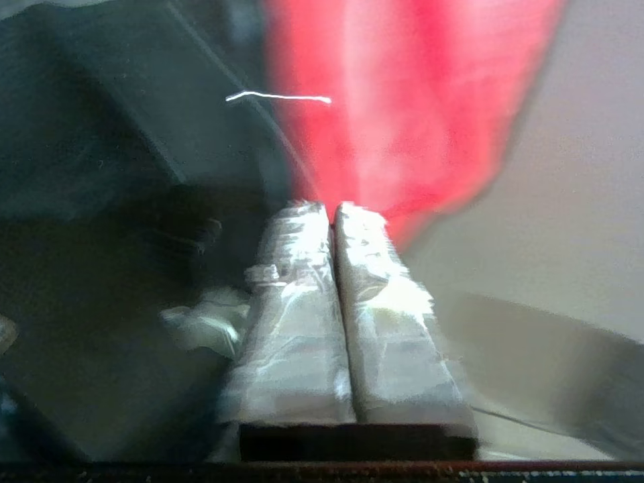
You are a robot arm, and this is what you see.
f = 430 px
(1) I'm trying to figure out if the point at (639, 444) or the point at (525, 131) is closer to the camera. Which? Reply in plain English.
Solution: The point at (525, 131) is nearer the lens.
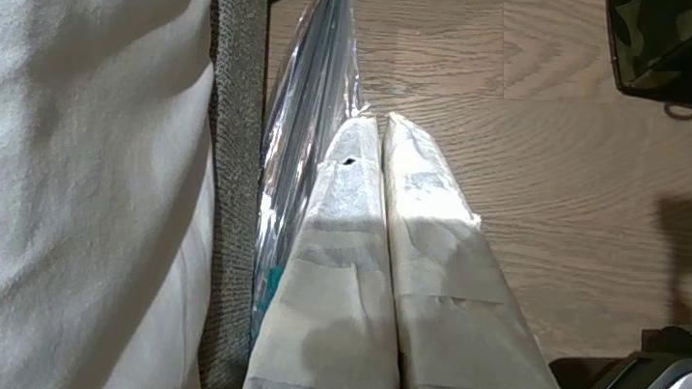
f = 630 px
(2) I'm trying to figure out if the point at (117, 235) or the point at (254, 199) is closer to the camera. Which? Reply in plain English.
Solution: The point at (117, 235) is nearer the lens.
